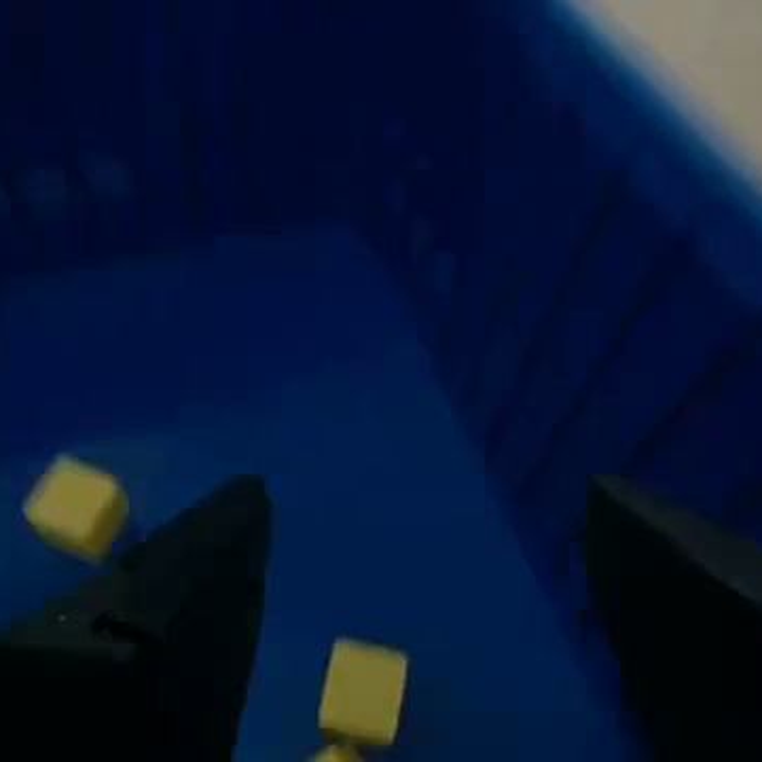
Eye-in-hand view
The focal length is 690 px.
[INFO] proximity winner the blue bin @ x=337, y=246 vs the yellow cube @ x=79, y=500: the yellow cube
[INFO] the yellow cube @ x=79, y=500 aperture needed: 4.1 cm
